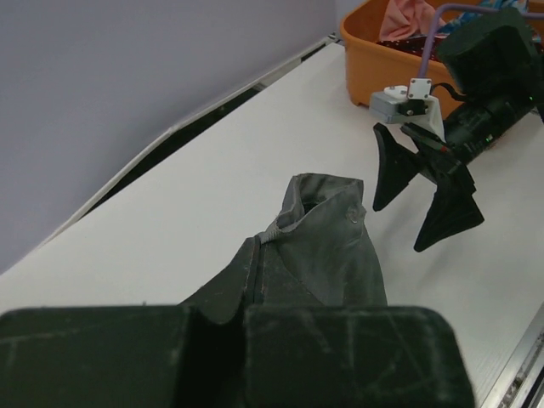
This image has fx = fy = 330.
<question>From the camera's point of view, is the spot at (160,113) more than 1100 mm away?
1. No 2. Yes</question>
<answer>1</answer>
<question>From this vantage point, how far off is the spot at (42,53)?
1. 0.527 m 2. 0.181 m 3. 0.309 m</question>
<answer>1</answer>
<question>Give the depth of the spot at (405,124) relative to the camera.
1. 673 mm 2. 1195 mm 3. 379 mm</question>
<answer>3</answer>
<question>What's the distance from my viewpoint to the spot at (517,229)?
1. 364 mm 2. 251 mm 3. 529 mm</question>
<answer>3</answer>
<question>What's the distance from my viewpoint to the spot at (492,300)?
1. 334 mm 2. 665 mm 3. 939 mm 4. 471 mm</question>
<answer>4</answer>
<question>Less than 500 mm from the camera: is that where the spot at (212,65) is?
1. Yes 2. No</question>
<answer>2</answer>
